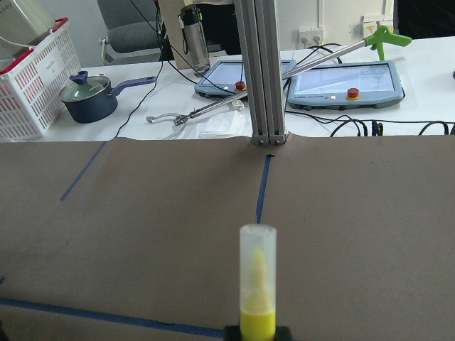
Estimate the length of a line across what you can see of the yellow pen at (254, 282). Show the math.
Real size: about 1.5 cm
Edge pixels: (240, 282), (275, 282)
Apparent size = 275 - 240 = 35 px
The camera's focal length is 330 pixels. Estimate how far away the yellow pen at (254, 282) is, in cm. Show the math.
Depth = focal length * real size / apparent size = 330 * 1.5 / 35 = 14.1 cm
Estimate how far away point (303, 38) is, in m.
2.385
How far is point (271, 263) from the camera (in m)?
0.146
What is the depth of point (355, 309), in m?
0.401
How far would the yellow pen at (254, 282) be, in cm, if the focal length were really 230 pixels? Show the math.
Depth = focal length * real size / apparent size = 230 * 1.5 / 35 = 9.9 cm
